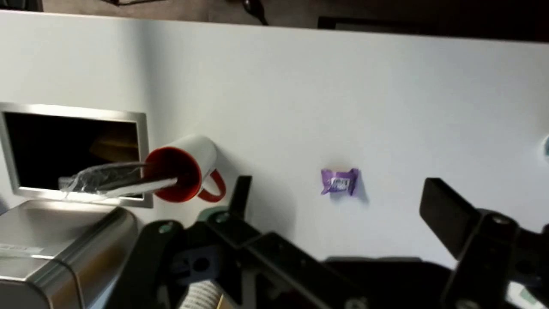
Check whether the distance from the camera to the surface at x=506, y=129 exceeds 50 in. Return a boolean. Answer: False
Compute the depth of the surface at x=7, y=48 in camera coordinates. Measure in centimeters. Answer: The depth is 53.6 cm.
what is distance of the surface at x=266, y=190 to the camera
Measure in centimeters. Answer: Close to 56.7 cm.
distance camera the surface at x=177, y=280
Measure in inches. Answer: 4.3 in from the camera.
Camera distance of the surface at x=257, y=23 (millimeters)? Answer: I'd estimate 1380 mm.
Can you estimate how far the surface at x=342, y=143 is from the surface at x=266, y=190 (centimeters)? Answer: 15.7 cm or so.
